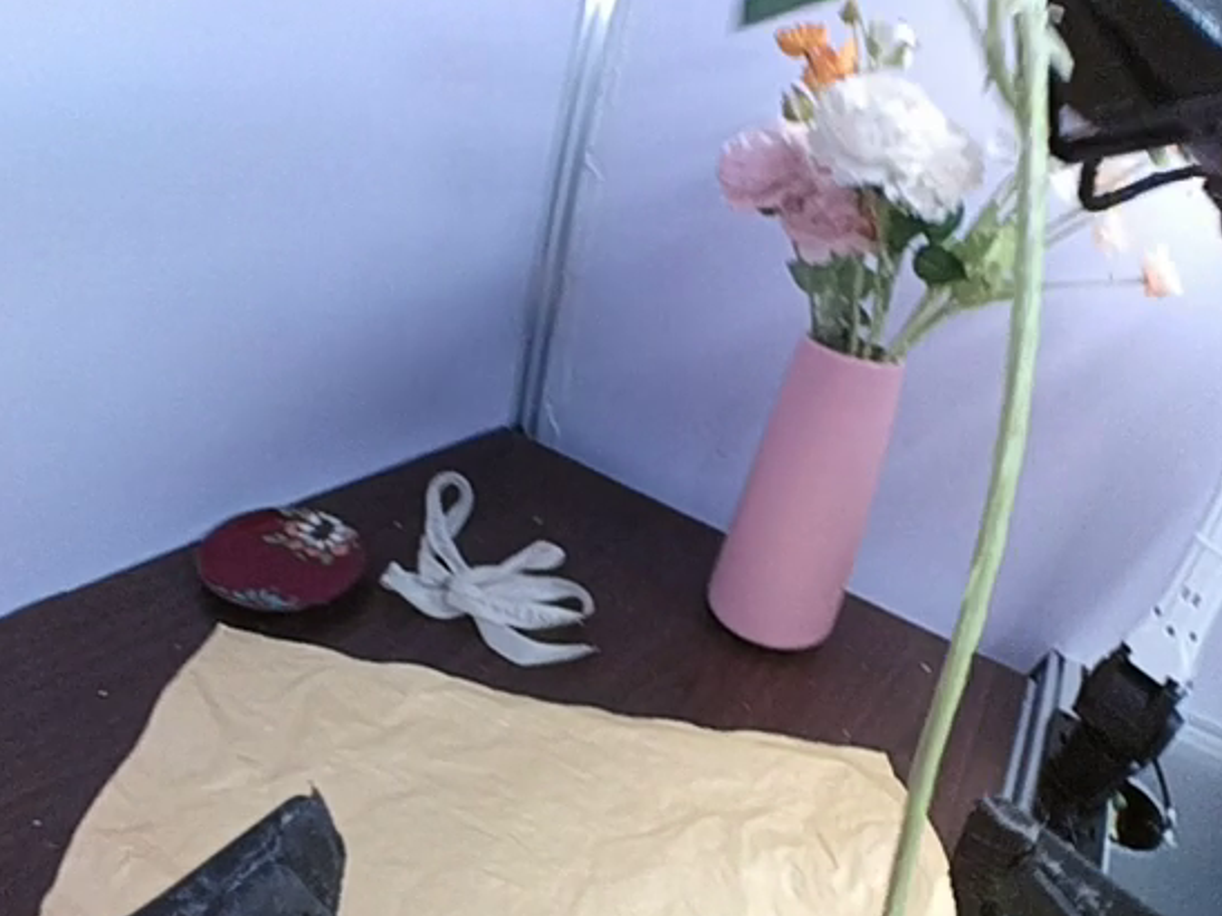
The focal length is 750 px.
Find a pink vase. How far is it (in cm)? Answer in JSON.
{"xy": [796, 530], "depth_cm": 60.3}
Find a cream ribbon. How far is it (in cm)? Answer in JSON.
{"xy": [503, 597], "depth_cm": 63.9}
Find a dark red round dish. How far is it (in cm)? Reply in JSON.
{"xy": [280, 557], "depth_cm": 62.0}
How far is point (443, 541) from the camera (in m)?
0.705
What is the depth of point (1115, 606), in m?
0.679
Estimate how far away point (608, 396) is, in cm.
95.9
